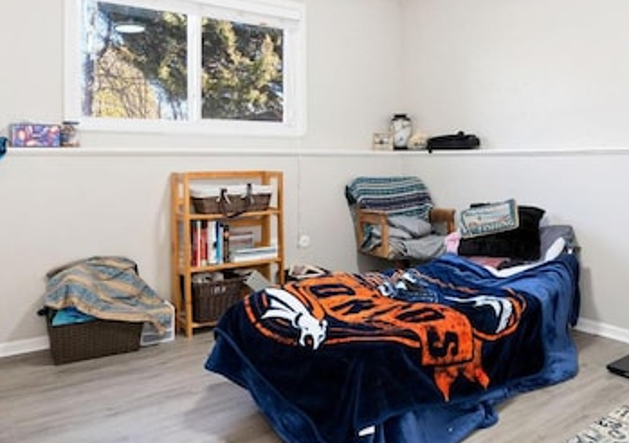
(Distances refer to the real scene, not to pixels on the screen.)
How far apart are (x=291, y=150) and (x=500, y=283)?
189 cm

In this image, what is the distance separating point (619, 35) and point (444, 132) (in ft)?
4.90

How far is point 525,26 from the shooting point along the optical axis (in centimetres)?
362

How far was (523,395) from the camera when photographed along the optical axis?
249 cm

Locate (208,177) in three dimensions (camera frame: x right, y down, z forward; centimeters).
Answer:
(-72, -31, 362)

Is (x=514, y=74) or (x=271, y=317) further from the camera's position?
(x=514, y=74)

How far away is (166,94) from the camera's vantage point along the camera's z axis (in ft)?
11.9

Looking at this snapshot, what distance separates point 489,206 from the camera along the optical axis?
354cm

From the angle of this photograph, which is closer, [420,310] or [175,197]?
[420,310]

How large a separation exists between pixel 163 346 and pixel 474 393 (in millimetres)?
1892

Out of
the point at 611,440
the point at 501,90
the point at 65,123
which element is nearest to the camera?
the point at 611,440

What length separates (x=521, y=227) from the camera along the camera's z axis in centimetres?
339

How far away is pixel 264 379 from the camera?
213 cm

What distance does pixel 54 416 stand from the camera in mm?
2375

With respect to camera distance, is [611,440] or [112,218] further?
[112,218]

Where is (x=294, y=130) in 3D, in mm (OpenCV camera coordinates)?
(-151, -720, 4127)

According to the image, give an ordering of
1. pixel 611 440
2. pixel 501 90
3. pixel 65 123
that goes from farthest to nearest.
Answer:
pixel 501 90
pixel 65 123
pixel 611 440

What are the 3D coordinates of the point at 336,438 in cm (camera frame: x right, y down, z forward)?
(8, 74, 188)

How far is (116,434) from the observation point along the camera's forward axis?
2.22 meters

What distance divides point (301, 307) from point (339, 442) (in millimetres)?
573

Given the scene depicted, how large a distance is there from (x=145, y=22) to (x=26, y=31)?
0.73m

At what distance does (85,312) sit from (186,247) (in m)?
0.68

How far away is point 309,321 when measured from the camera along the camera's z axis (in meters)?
2.15
